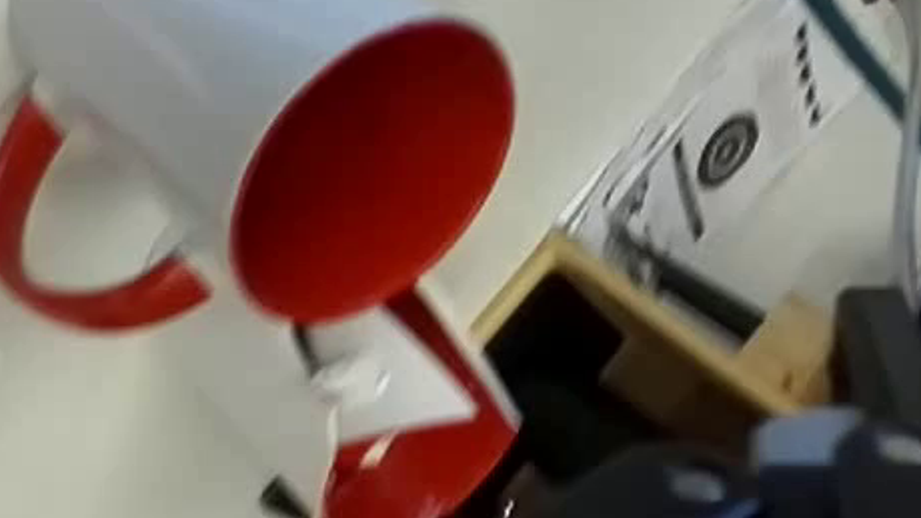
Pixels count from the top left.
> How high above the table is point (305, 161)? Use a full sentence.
Relative to the table, the height of point (305, 161) is 0.07m.
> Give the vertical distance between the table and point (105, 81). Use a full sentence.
Relative to the table, the height of point (105, 81) is 0.05m.
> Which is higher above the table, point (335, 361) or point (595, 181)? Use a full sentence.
The one that's higher is point (335, 361).
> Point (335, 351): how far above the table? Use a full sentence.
Point (335, 351) is 0.08m above the table.
